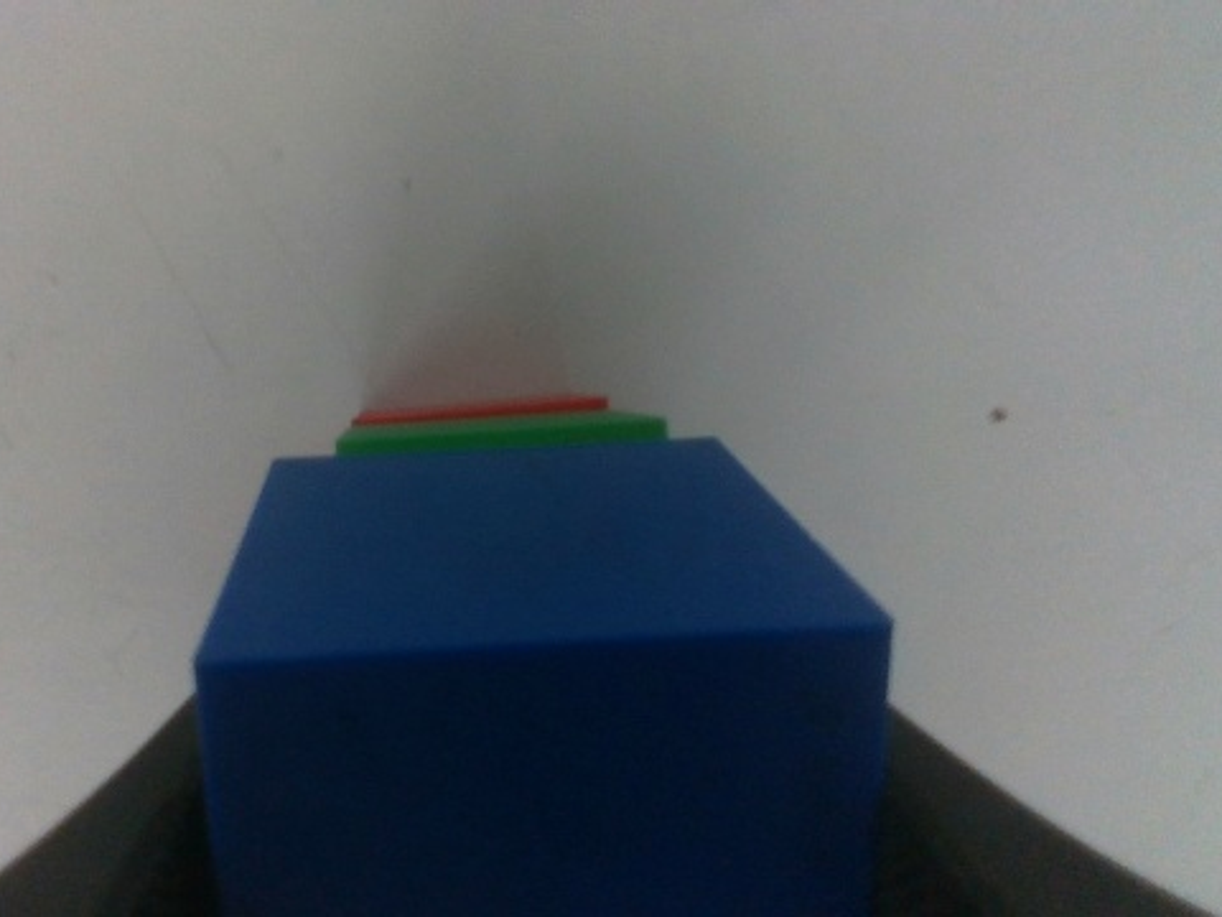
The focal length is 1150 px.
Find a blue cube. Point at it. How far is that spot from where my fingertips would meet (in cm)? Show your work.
Where the fingertips would meet: pixel (526, 759), depth ≈ 11.9 cm
Blue cube: pixel (543, 661), depth ≈ 9.3 cm
Forward = object depth - fingertip depth = 9.3 - 11.9 = -2.6 cm
Right of the fingertips ≈ 0.1 cm
Down from the fingertips ≈ -1.5 cm
Straight-line distance = sqrt(forward^2 + right^2 + down^2) = sqrt((-2.6)^2 + 0.1^2 + (-1.5)^2) = 3.0 cm
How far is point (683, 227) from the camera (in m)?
0.270
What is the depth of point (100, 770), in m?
0.270
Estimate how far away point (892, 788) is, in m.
0.091
